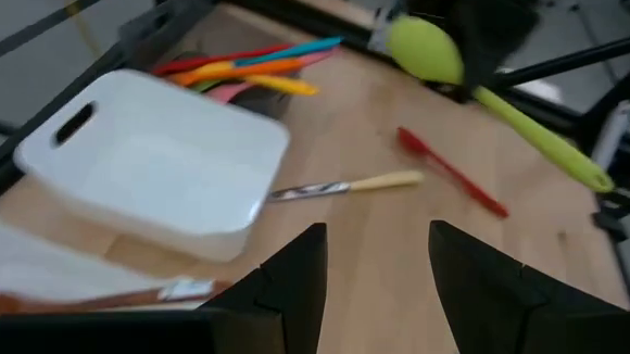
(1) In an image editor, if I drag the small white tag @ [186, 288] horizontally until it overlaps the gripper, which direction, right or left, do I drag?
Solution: Right
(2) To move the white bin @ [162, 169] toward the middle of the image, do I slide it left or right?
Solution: Right
